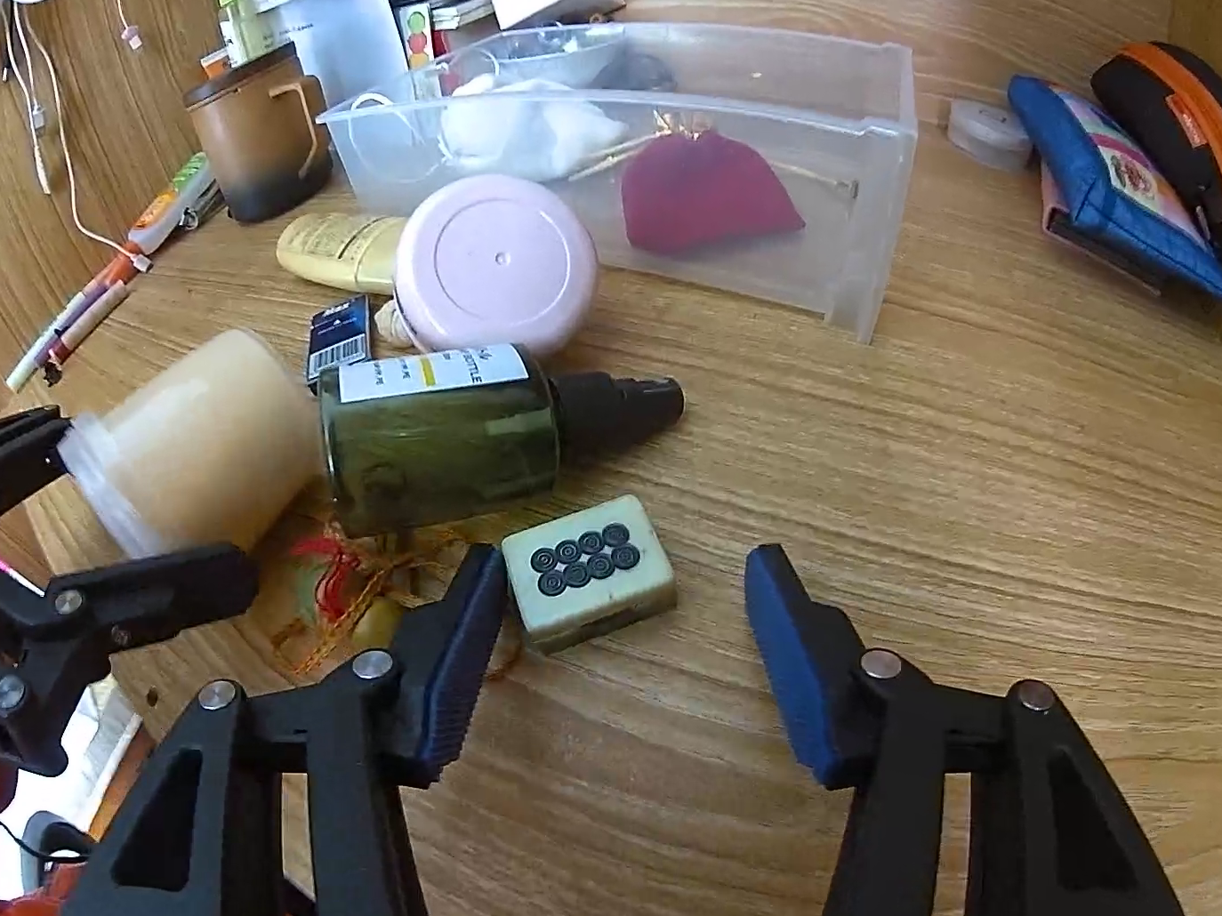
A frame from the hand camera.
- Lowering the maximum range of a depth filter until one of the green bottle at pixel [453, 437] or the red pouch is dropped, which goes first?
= the red pouch
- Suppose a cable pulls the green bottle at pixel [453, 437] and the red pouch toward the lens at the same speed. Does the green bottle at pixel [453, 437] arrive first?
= yes
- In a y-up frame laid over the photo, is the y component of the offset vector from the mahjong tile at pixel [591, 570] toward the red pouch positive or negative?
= positive
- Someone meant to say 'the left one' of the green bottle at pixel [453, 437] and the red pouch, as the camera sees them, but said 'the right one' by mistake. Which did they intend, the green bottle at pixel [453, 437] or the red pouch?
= the green bottle
